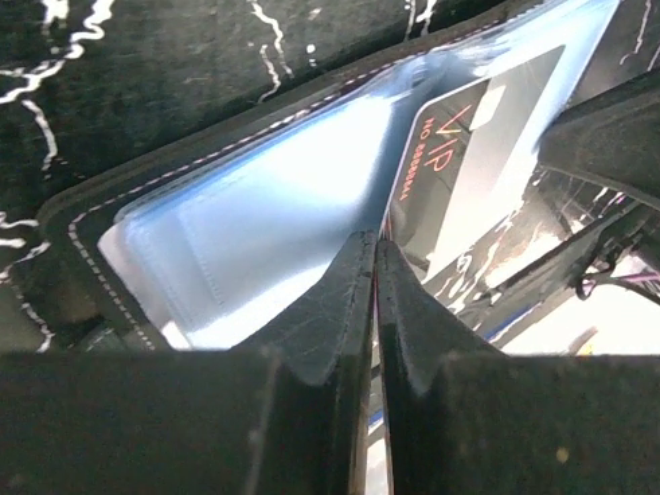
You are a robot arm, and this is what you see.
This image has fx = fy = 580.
fingertip-to-thin credit card seen at [453, 191] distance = 32 mm
